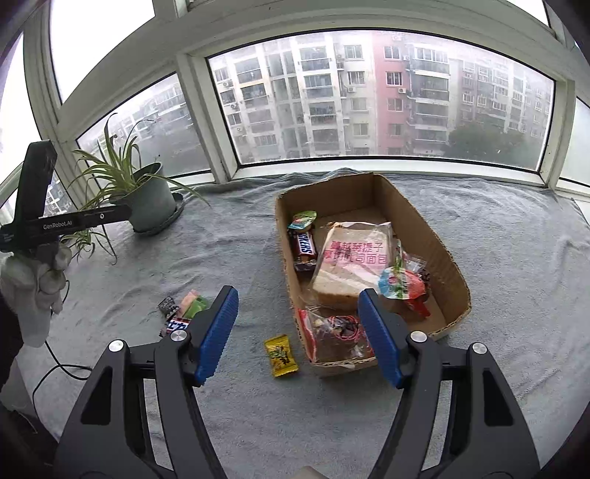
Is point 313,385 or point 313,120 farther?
point 313,120

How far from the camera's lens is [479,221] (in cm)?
30.4

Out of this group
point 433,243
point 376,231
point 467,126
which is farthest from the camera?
point 467,126

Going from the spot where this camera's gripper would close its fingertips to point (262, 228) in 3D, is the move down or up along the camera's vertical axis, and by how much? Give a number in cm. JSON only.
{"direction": "up", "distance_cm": 4.5}

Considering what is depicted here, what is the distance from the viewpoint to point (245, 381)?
0.206 meters

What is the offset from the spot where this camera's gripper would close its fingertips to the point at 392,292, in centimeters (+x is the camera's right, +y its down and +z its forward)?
(8.8, 1.8, 6.2)

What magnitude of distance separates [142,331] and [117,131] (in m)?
0.609

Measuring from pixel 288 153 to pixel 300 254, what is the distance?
0.294 metres

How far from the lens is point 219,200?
481 millimetres

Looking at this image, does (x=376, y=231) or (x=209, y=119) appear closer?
(x=376, y=231)

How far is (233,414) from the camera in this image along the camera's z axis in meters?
0.177

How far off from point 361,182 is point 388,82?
0.223 m

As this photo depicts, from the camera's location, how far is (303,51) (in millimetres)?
328

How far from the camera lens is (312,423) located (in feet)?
0.535

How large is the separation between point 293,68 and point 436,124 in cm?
31.6

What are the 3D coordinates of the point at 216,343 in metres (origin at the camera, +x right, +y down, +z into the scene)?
(-0.032, 0.045, 0.080)

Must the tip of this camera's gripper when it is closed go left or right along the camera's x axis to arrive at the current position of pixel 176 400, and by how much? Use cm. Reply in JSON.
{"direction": "left", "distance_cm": 3.4}

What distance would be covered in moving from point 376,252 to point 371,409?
17.4 centimetres

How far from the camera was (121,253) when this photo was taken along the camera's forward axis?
0.414m

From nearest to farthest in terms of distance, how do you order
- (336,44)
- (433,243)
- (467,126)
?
(433,243), (336,44), (467,126)

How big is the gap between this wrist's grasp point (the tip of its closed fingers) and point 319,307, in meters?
0.126

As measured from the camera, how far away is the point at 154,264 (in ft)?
1.206

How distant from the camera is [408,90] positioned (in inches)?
13.49

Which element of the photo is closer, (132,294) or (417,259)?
(417,259)

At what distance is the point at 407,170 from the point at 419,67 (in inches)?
8.84

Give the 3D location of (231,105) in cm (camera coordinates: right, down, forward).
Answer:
(-14.3, -28.1, 42.9)

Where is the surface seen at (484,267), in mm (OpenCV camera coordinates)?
(273, 50, 242)
